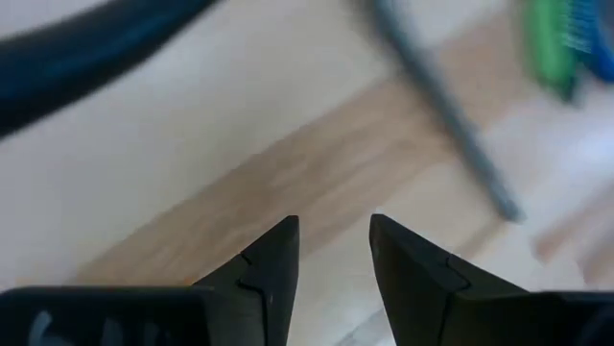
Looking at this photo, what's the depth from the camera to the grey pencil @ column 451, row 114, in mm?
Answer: 140
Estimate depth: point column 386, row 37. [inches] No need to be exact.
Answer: 5
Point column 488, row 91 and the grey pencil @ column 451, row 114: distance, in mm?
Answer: 24
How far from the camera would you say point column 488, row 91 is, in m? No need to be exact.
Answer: 0.14
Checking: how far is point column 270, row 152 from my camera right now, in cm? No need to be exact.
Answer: 12
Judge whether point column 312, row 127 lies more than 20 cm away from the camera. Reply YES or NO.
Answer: NO
